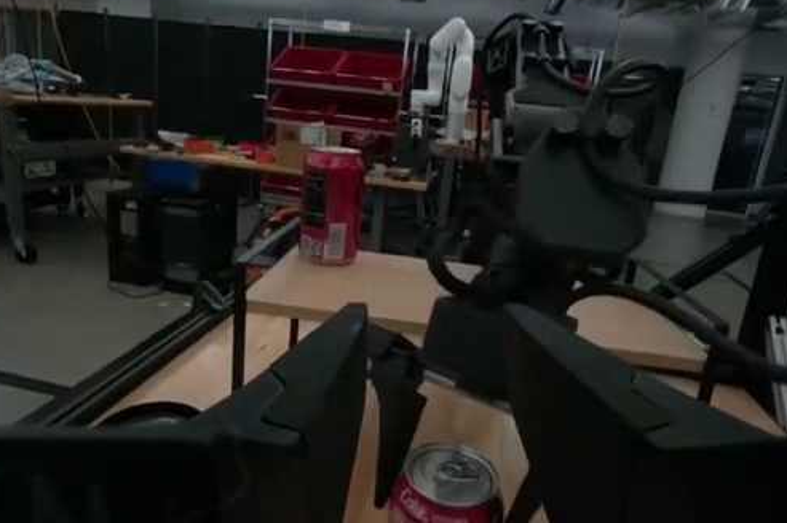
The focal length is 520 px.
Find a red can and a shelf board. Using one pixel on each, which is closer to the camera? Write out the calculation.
Red can: pixel (332, 169), depth ≈ 53.8 cm
Shelf board: pixel (382, 93), depth ≈ 349.5 cm
Compare the depths: 53.8 < 349.5
Answer: red can
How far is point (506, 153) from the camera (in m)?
0.32
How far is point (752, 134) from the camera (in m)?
4.93
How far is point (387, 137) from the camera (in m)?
3.27
